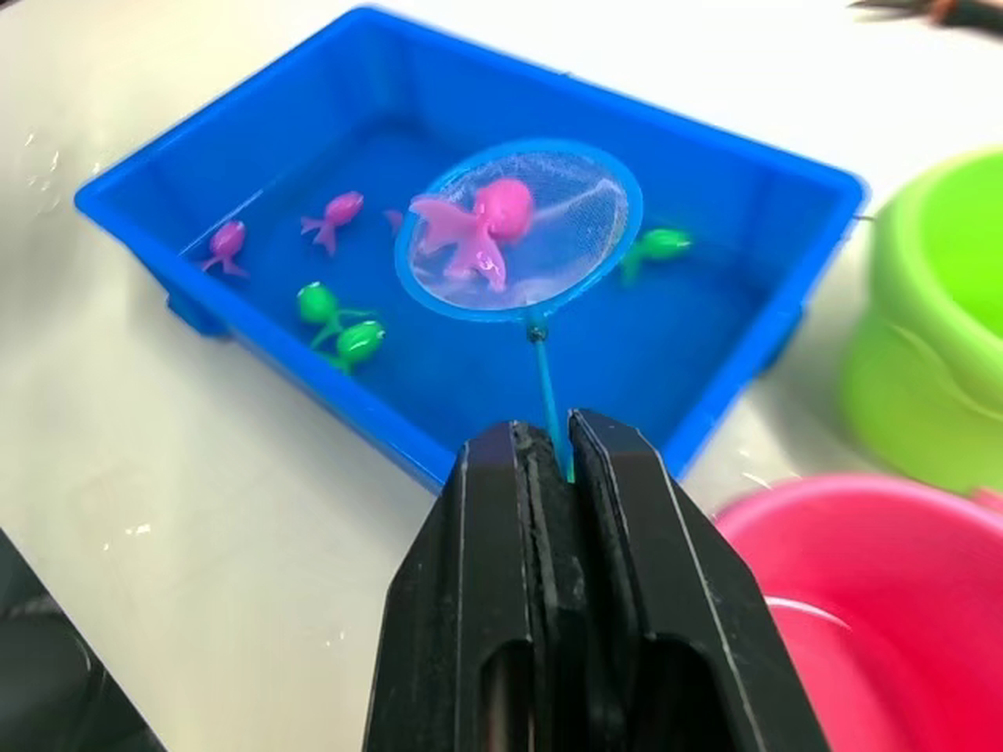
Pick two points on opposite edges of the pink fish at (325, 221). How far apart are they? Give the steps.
Physical span ≈ 3.3 cm
Edges: (313, 242), (342, 194)
Span in pixels = √((342 − 313)² + (242 − 194)²) = 56 px
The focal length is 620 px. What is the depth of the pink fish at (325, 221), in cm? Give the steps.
Distance = focal length × physical span ÷ span in pixels = 620 × 3.3 ÷ 56 = 36.5 cm
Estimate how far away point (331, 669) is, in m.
0.241
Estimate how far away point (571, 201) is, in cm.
18.6
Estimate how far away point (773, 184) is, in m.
0.251
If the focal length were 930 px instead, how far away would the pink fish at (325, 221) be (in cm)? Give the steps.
Distance = focal length × physical span ÷ span in pixels = 930 × 3.3 ÷ 56 = 54.8 cm
